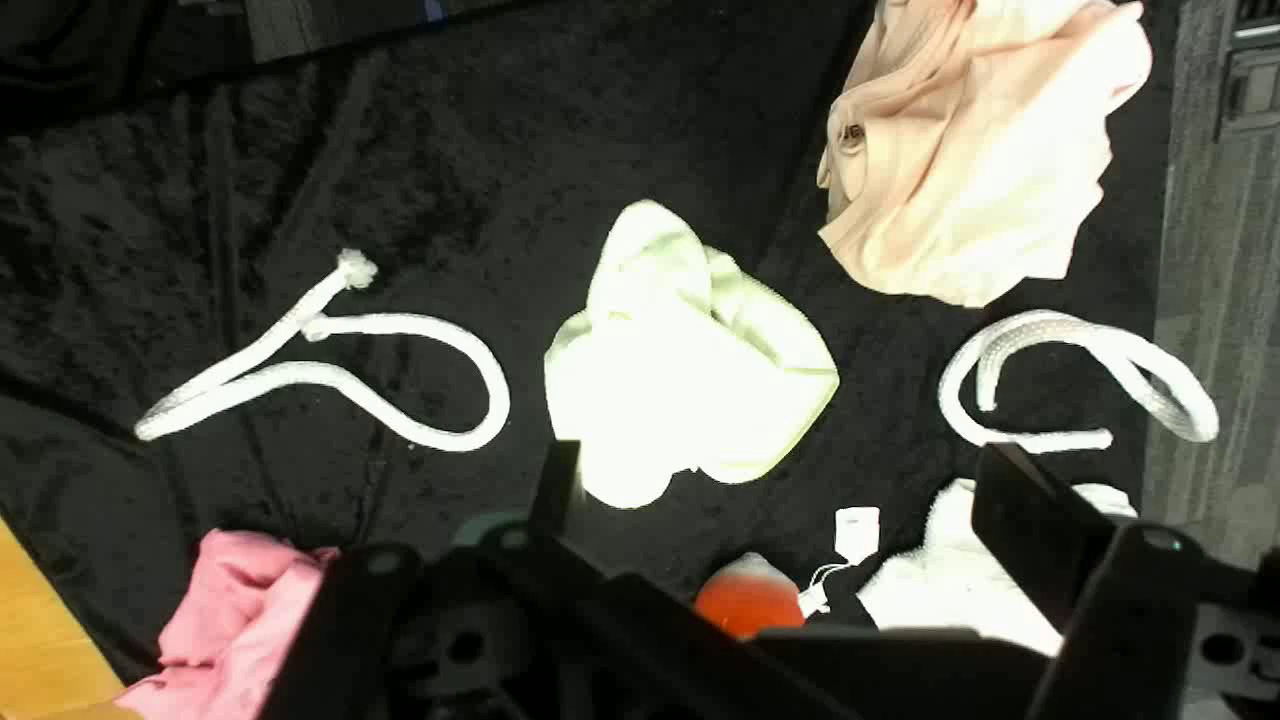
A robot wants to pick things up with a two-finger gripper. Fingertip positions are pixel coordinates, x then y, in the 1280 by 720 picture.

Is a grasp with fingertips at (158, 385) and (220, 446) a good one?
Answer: No

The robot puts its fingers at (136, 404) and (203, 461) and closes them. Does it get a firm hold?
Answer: No

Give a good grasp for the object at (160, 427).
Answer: [[203, 338], [301, 409]]

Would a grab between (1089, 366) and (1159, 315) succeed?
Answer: Yes

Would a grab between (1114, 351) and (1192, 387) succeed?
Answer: No

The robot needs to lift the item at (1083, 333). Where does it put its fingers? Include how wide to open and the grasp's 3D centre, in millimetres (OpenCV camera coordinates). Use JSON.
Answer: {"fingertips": [[1103, 382], [1205, 356]], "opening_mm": 62, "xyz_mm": [316, 3, 454]}

